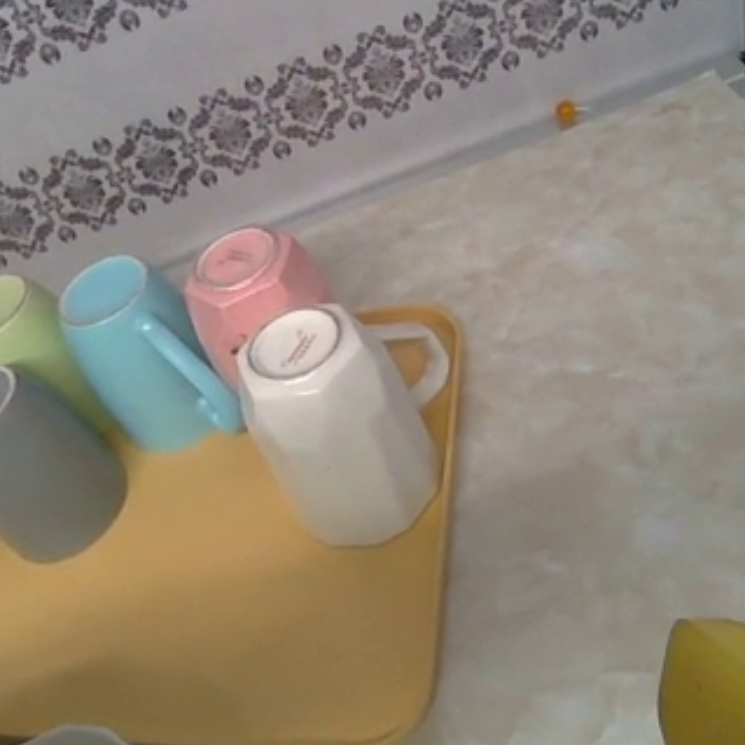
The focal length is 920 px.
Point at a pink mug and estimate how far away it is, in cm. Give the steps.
Position in the image: (255, 274)
Edges: (198, 337), (301, 244)
Apparent span = sqrt((301 - 198)^2 + (337 - 244)^2) = 139 px
True span ≈ 7.3 cm
Distance = focal length * true span / apparent span = 920 * 7.3 / 139 = 48.3 cm
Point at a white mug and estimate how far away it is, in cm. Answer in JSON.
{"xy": [339, 430], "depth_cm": 41.6}
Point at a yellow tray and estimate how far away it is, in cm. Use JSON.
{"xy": [209, 624], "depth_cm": 46.7}
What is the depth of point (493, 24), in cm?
64.7
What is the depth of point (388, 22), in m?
0.637
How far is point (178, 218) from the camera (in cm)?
71.3
